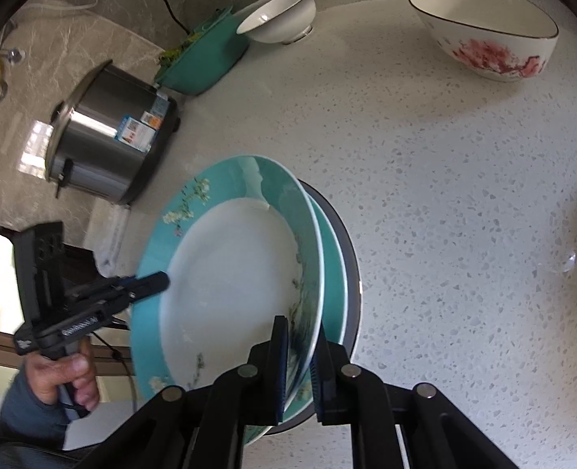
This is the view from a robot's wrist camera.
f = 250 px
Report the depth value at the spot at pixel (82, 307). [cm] approximately 15.1 cm
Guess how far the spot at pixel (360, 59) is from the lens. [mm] approximately 187 mm
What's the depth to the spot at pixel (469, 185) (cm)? approximately 11.2 cm
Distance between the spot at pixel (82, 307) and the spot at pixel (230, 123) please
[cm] approximately 25.3 cm
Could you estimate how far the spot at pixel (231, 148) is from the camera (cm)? approximately 25.4 cm
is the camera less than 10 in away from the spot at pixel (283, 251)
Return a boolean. true
